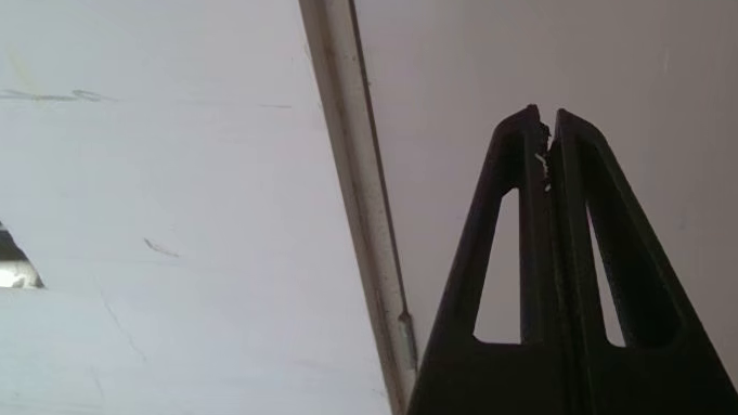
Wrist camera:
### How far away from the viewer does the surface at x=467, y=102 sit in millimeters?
624 mm

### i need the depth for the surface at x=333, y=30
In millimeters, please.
608 mm

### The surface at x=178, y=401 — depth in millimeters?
1085 mm

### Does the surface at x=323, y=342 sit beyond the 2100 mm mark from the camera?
no

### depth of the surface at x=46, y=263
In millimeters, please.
898 mm

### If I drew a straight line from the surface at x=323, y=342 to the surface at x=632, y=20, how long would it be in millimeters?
544 mm

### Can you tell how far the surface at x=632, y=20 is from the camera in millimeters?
527 mm

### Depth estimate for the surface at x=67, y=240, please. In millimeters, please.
852 mm

